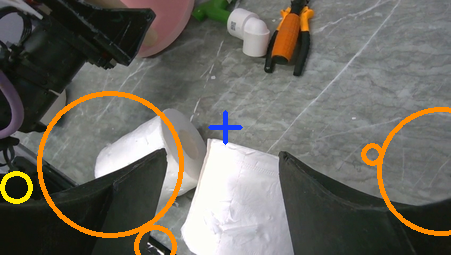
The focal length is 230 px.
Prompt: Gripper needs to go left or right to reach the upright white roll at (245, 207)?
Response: right

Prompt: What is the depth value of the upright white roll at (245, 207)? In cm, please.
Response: about 19.0 cm

